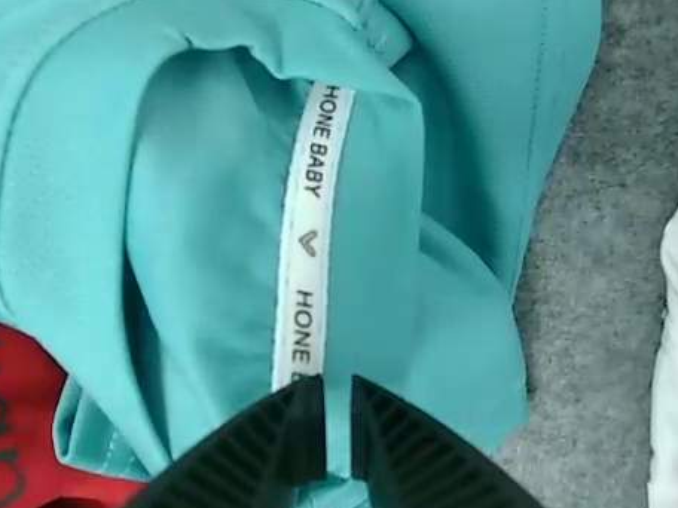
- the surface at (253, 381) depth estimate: 126 millimetres
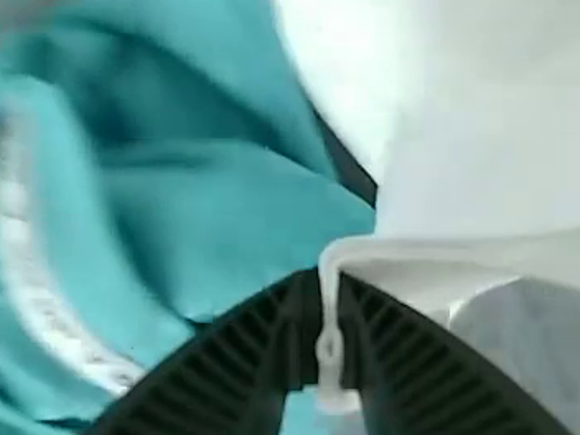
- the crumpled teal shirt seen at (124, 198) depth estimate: 210 millimetres
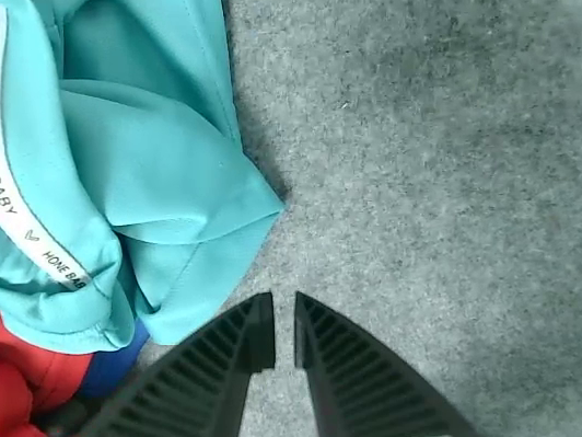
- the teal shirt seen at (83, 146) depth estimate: 165 millimetres
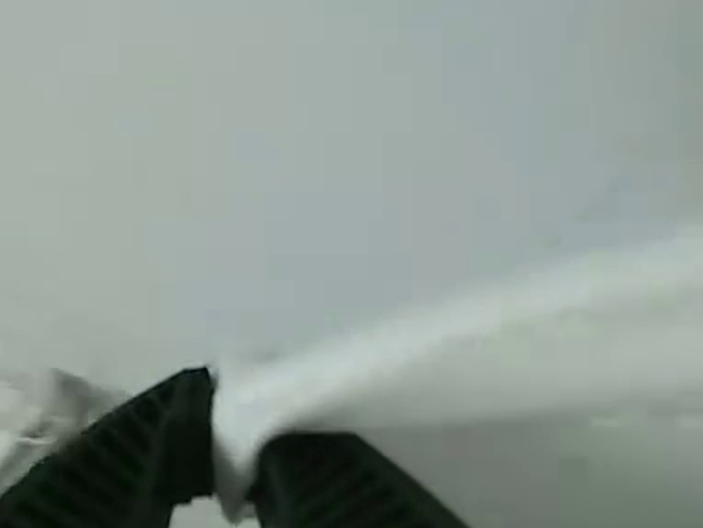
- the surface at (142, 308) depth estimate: 632 millimetres
